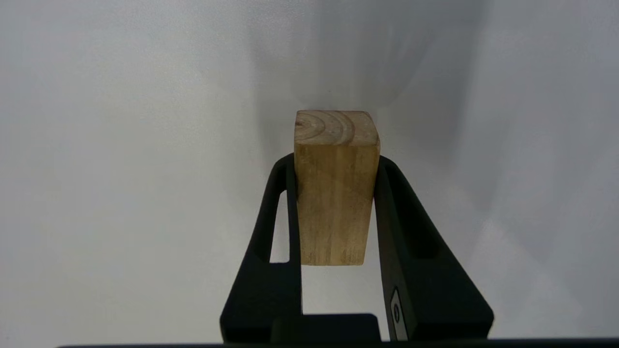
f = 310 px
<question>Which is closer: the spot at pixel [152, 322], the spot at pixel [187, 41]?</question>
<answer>spot at pixel [187, 41]</answer>
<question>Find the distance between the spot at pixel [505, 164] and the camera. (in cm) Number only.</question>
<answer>14.6</answer>
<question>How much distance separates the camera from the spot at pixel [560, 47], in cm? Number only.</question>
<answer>11.8</answer>
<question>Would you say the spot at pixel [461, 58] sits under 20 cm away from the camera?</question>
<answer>Yes.</answer>
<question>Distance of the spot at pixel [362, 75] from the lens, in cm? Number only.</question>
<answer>12.8</answer>
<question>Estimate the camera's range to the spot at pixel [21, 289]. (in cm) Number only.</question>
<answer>22.3</answer>
